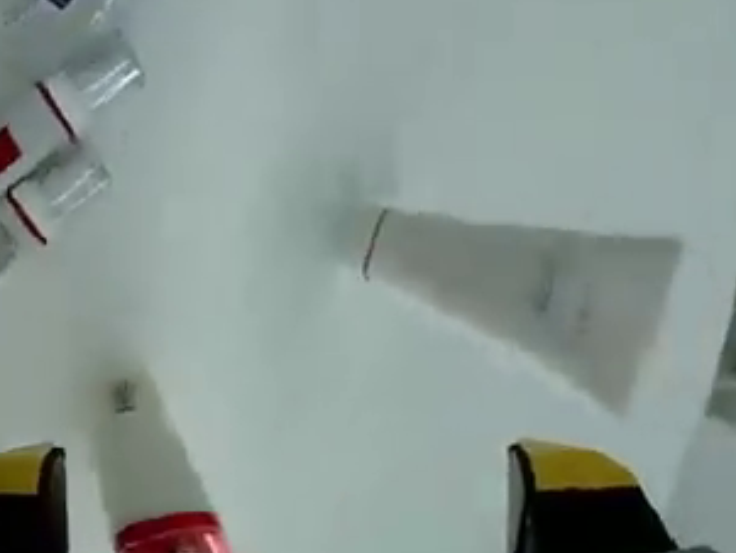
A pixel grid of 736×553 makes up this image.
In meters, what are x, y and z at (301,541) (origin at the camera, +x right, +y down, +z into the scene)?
(-0.040, 0.191, 0.335)

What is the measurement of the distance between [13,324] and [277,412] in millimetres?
158

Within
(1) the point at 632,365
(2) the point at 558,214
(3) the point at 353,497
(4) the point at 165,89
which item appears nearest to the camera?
(1) the point at 632,365

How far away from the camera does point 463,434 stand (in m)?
0.394

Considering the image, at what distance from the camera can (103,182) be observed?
7.63 inches

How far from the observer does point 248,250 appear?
0.264m

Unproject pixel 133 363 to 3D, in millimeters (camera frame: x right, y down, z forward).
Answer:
(-119, 47, 245)

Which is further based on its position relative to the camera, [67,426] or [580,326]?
[67,426]

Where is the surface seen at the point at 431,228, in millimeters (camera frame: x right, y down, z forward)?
(29, -21, 234)

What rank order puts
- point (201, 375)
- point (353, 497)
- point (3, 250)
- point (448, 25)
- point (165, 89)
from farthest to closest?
1. point (353, 497)
2. point (448, 25)
3. point (201, 375)
4. point (165, 89)
5. point (3, 250)

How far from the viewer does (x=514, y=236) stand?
7.73 inches

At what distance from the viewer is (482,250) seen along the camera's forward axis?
0.673ft

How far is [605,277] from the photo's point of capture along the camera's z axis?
16.2 cm

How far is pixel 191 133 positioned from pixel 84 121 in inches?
2.36

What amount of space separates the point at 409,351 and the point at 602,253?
0.192 metres

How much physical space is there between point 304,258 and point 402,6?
6.28 inches

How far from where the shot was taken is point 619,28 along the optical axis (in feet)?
1.311

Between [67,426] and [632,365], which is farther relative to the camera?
[67,426]

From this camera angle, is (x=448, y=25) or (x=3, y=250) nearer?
(x=3, y=250)

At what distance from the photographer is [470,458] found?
1.342ft

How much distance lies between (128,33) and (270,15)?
74 mm

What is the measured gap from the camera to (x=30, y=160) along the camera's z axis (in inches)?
6.79

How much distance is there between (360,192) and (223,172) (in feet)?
0.266
